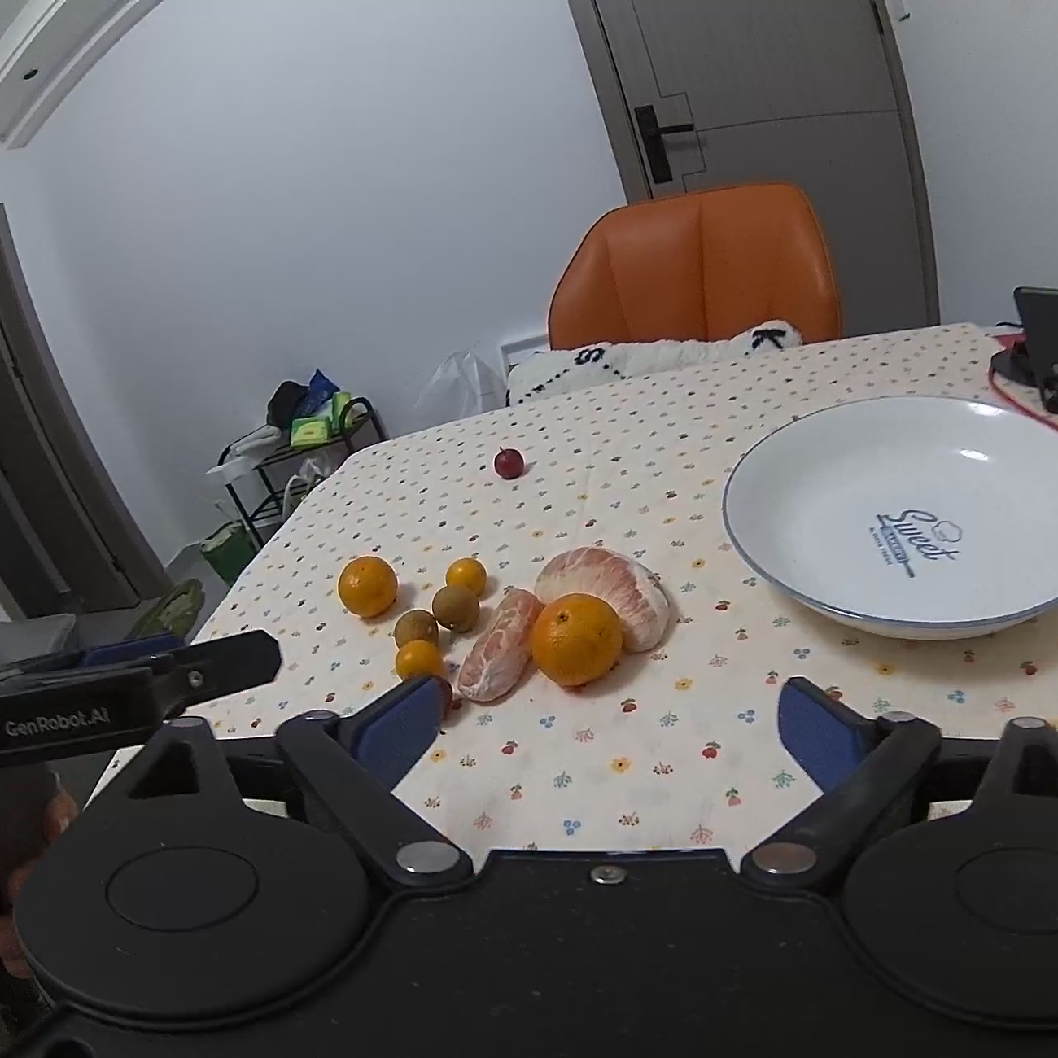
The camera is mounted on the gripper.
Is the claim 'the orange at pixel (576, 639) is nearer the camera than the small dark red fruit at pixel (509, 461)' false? No.
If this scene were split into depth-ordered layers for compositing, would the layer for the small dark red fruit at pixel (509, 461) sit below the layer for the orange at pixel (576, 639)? Yes.
